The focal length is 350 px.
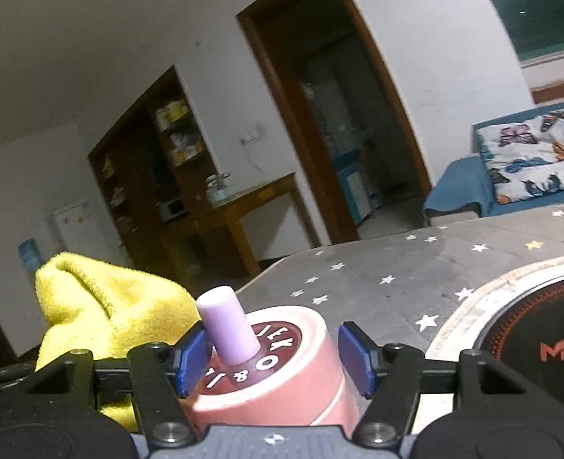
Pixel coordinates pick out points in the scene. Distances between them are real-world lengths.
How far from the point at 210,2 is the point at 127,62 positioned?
1.372 m

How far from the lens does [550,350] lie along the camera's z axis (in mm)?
225

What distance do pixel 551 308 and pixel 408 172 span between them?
14.254 ft

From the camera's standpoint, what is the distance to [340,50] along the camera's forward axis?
417.3 cm

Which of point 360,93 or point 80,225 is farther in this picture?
point 360,93

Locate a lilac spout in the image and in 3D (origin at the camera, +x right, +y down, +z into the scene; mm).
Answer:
(226, 323), at (-21, 35, 128)

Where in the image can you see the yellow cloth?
[103,319]

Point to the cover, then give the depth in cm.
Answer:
(392, 267), 53.9 cm

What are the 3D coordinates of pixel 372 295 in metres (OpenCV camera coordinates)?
(0.127, 0.092, 0.479)

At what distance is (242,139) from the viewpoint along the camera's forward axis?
9.380 ft

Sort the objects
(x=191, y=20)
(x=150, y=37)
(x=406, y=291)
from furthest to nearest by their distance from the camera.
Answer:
(x=150, y=37) > (x=191, y=20) > (x=406, y=291)

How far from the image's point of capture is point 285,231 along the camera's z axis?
292.1 centimetres

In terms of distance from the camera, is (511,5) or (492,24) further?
(511,5)

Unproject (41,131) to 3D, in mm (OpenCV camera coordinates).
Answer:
(-3394, -1440, 3992)

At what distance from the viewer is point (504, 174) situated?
1475 mm

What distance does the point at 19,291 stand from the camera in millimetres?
3400

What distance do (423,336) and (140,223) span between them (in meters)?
4.431

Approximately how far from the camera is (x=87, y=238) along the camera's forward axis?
12.191 ft

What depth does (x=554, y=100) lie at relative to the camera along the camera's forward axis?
1591 mm

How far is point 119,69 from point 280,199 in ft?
8.302
